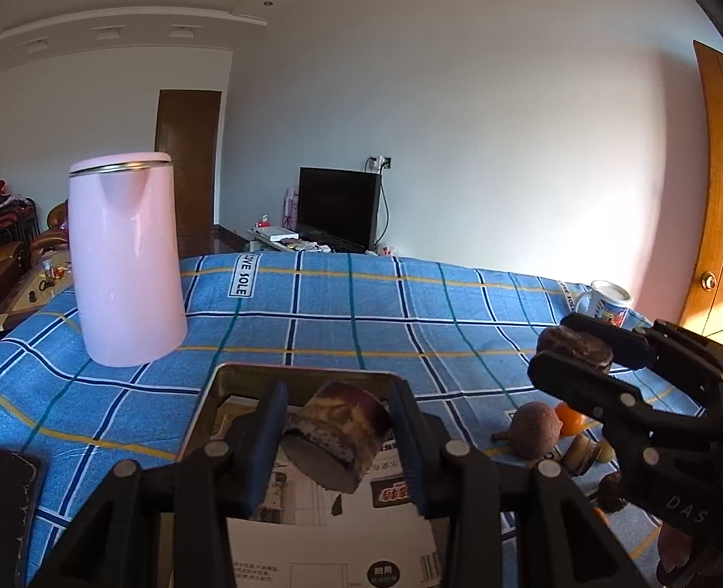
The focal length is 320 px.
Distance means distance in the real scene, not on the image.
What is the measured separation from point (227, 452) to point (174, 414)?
0.650ft

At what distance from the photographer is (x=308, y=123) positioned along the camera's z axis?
2247 mm

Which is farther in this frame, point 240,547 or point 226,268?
point 226,268

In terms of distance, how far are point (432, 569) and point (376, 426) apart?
124 mm

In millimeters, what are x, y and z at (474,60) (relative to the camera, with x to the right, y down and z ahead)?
(593, -1175, 1185)

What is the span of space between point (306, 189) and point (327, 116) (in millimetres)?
609

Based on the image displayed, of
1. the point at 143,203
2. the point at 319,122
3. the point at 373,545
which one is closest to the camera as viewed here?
the point at 373,545

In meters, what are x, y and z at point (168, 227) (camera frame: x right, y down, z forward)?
(-0.199, -0.072, 0.279)

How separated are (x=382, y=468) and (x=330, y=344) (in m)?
0.18

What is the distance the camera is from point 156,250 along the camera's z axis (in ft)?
0.87

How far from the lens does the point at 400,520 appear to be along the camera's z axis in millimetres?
163

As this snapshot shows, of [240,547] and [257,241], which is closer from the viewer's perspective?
[240,547]

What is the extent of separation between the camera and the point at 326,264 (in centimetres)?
47.3

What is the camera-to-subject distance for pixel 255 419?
8.9 centimetres

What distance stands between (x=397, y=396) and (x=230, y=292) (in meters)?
0.36

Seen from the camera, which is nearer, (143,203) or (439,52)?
(143,203)

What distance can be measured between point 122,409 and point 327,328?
0.849 ft

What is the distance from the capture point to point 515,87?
1.09 metres

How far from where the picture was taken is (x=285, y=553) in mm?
132

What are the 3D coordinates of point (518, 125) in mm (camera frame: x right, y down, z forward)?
(718, -761, 1147)

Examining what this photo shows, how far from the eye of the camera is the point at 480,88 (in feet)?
4.01

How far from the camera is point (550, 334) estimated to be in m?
0.13

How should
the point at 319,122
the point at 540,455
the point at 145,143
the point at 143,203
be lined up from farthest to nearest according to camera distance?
1. the point at 145,143
2. the point at 319,122
3. the point at 143,203
4. the point at 540,455
